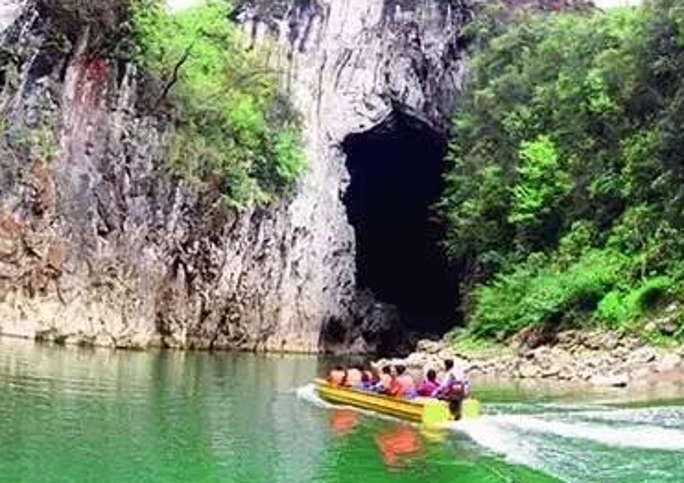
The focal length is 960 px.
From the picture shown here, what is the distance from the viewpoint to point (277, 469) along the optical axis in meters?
11.9

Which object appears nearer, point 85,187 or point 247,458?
point 247,458

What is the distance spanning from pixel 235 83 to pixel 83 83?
31.5 ft

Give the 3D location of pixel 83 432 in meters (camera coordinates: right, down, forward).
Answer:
(-3.45, 2.54, 12.82)

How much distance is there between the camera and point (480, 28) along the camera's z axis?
49.7 m

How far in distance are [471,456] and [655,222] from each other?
18.4 m

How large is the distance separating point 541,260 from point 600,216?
2.70 meters

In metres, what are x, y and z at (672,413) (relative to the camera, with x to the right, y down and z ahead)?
(5.46, 2.85, 16.01)

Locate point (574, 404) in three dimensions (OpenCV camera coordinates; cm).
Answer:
(451, 316, 1875)

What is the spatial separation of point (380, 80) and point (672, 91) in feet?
67.2

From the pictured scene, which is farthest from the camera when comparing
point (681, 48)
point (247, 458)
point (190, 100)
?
point (190, 100)

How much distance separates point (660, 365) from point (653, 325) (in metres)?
2.90

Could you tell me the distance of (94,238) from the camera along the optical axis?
33.0 m

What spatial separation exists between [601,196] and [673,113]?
481cm

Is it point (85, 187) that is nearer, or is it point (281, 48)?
point (85, 187)

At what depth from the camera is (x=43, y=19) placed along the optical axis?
3227 centimetres

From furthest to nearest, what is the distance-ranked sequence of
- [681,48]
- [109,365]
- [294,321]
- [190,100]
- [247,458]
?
[294,321] → [190,100] → [681,48] → [109,365] → [247,458]

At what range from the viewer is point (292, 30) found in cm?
4892

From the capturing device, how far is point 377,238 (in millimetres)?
59190

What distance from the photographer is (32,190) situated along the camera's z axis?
3082 cm

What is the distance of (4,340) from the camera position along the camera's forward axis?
27.8 m

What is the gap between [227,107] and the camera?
3958 centimetres

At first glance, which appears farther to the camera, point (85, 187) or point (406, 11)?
point (406, 11)
